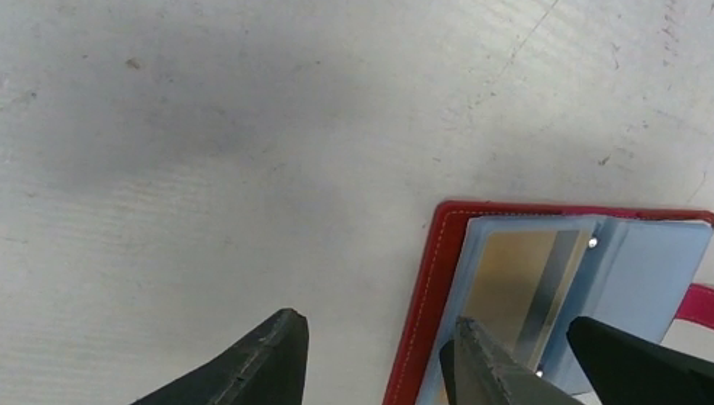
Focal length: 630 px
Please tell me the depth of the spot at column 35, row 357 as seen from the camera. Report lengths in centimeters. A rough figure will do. 20
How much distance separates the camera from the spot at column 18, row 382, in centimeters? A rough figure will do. 20
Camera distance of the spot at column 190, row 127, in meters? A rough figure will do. 0.19
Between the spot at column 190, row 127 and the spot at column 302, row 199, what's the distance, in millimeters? 44
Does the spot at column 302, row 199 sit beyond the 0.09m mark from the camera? yes
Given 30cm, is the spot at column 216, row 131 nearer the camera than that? yes
